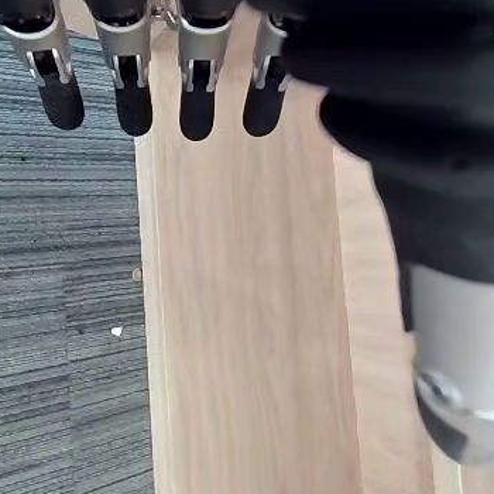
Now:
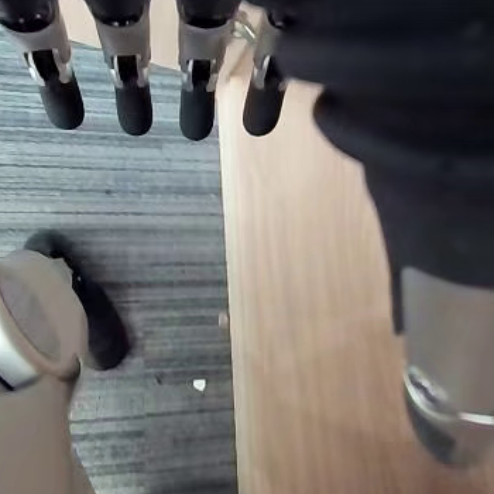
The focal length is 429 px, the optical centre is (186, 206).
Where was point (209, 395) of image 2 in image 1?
[125, 339]
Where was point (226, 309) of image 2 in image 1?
[139, 264]
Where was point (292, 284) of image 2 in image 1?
[197, 241]
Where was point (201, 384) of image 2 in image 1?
[118, 330]
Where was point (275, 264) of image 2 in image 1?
[184, 225]
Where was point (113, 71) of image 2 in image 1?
on the gripper
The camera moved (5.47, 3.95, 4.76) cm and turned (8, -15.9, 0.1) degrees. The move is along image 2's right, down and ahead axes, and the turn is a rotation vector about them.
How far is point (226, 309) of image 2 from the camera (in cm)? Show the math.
In image 1: (139, 264)
Lens distortion: small
Corrected for the turn = (139, 264) rotated by (-8, 15.9, -0.1) degrees = (260, 328)
Disparity in x = 260 - 226 = 34 px
Pixels from centre = 260 - 186 = 74 px
Depth = (focal length * move right - pixels from centre * move ahead) / disparity = (429 * 5.47 - 74 * 4.76) / 34 = (2346.63 - 352.24) / 34 = 1994.39 / 34 = 58.7 cm
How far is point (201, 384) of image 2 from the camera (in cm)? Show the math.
In image 1: (118, 330)
Lens distortion: small
Corrected for the turn = (118, 330) rotated by (-8, 15.9, -0.1) degrees = (238, 398)
Disparity in x = 238 - 201 = 37 px
Pixels from centre = 238 - 186 = 52 px
Depth = (focal length * move right - pixels from centre * move ahead) / disparity = (429 * 5.47 - 52 * 4.76) / 37 = (2346.63 - 247.52) / 37 = 2099.11 / 37 = 56.7 cm
